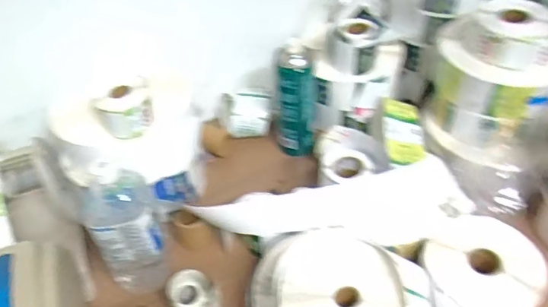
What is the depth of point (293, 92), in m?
0.78
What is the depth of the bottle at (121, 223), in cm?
65.5
